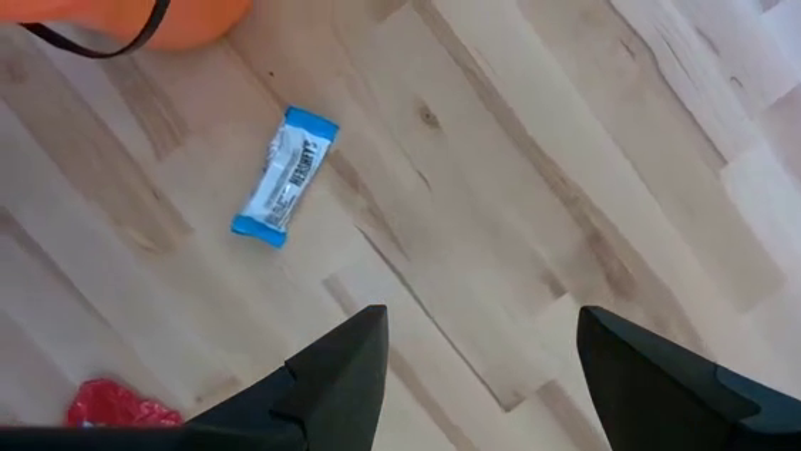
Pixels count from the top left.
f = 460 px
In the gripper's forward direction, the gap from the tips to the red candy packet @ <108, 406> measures 15.9 centimeters.
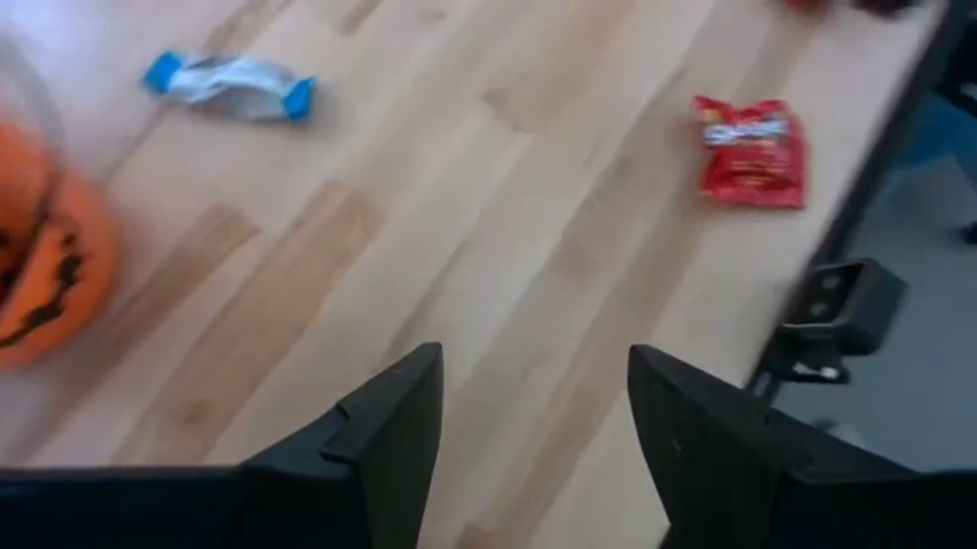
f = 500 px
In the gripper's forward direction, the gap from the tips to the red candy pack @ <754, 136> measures 22.0 centimeters.
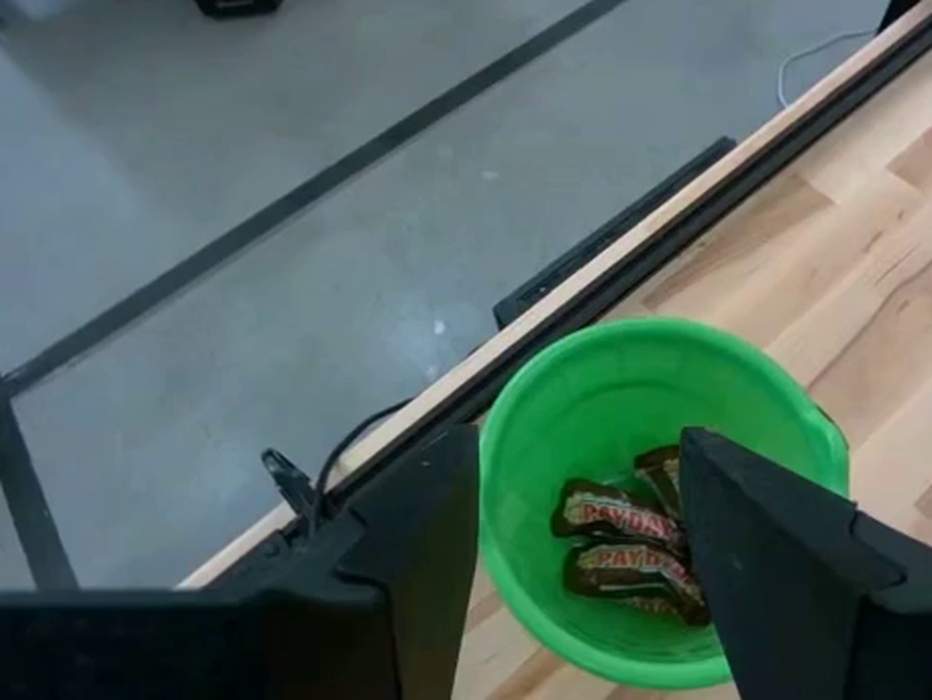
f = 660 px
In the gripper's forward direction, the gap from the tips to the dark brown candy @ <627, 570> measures 20.9 centimeters.
